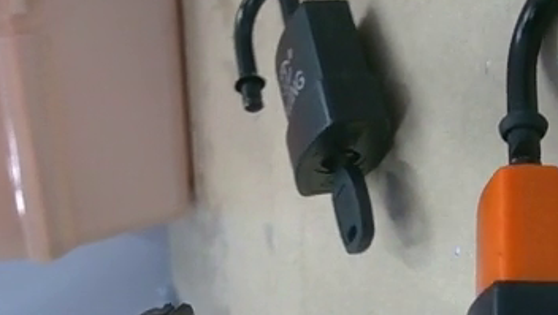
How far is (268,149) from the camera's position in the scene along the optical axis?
14.11 inches

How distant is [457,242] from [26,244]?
1.257ft

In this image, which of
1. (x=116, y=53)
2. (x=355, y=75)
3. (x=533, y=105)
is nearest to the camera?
(x=533, y=105)

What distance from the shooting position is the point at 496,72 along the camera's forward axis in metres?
0.169

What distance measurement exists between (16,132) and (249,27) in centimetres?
23.6

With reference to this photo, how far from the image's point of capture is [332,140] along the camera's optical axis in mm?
217

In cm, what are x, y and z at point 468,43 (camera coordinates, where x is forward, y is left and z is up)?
(18.0, -5.1, 3.1)

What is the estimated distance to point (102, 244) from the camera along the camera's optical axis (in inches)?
29.56

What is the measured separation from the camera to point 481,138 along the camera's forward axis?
0.180m

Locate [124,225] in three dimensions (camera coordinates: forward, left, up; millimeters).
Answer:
(529, 111, -51)

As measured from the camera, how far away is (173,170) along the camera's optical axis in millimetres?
535

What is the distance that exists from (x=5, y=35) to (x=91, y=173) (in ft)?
0.346

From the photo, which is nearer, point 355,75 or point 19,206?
point 355,75

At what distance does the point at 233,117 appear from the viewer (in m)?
0.413

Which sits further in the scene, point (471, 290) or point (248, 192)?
point (248, 192)

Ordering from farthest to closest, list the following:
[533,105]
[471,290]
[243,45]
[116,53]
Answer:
[116,53], [243,45], [471,290], [533,105]

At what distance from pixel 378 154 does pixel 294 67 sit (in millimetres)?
40

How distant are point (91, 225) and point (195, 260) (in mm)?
106

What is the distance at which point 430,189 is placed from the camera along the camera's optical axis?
0.208m

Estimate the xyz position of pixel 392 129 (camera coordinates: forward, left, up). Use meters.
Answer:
(0.227, -0.038, 0.009)

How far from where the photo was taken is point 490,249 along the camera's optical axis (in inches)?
5.00

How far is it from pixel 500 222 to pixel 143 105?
408mm

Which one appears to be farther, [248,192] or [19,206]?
[19,206]
